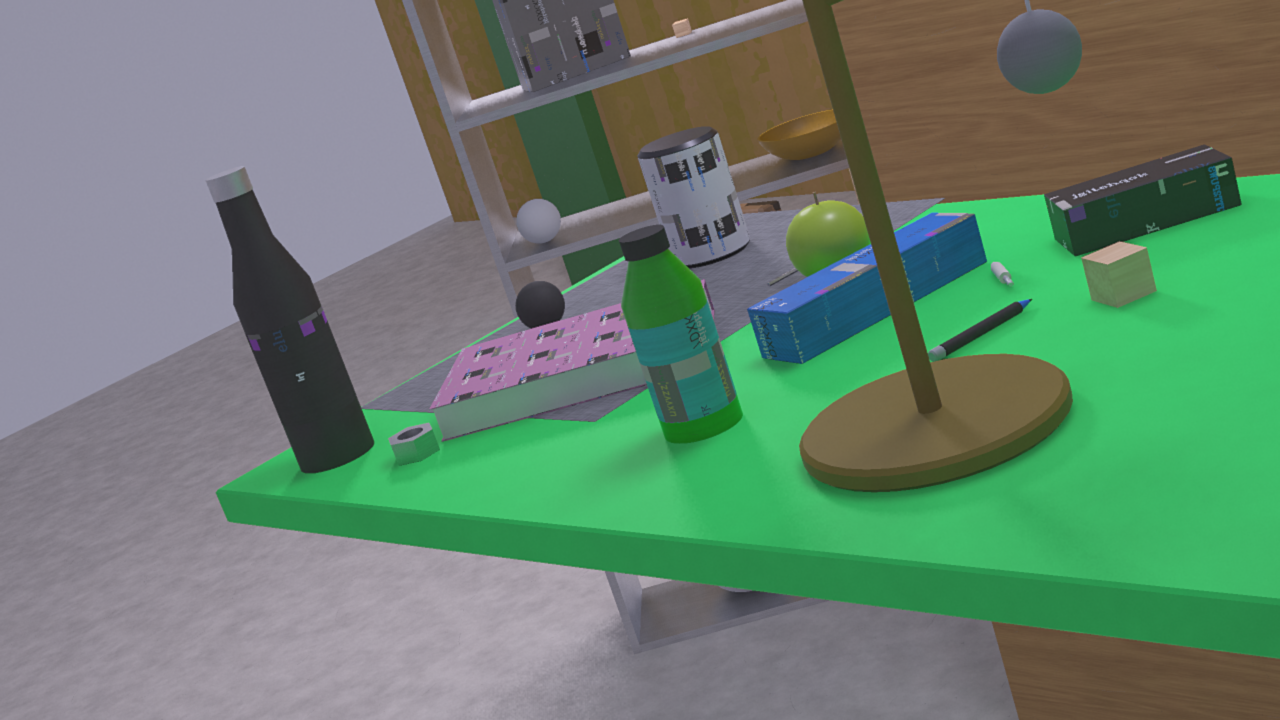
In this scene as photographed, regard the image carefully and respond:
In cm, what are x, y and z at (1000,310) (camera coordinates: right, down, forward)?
(23.6, -3.2, 107.3)

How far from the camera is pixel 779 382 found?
1.102 metres

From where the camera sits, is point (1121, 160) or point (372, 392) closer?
point (1121, 160)

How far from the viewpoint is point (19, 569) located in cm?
406.8

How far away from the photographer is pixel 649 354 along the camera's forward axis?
3.392 feet

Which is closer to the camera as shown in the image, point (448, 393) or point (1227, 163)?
point (1227, 163)

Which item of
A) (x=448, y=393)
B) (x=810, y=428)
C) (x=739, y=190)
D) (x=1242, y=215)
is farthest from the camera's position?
(x=739, y=190)

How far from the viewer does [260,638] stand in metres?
3.162

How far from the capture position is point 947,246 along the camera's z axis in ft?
3.883

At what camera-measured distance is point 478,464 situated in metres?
1.137

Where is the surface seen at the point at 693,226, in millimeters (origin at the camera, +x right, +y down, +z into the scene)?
(47, -117, 1434)

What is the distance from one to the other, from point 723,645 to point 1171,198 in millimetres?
1531

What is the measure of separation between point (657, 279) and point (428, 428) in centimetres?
26.0

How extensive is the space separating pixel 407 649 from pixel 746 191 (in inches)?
42.56

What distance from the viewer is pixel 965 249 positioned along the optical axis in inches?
46.97

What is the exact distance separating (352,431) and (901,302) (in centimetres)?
49.3

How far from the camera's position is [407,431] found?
1.205m
